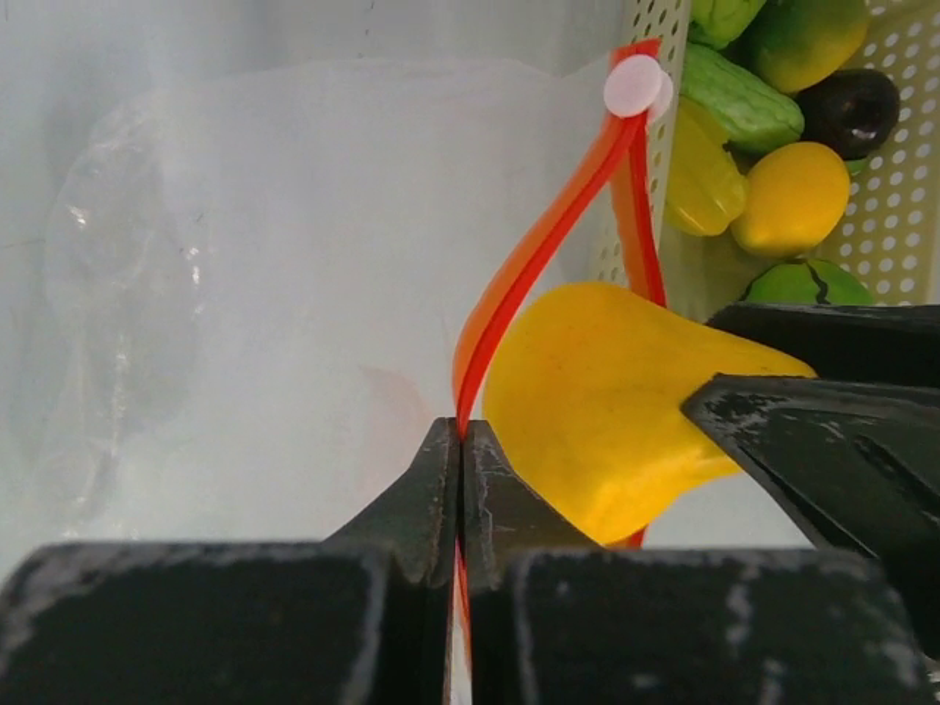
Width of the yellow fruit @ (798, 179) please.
In reality, the yellow fruit @ (798, 179) is 6.4 centimetres wide.
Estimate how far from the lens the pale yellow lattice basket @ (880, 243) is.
The range from the camera to the pale yellow lattice basket @ (880, 243) is 42.4 centimetres.
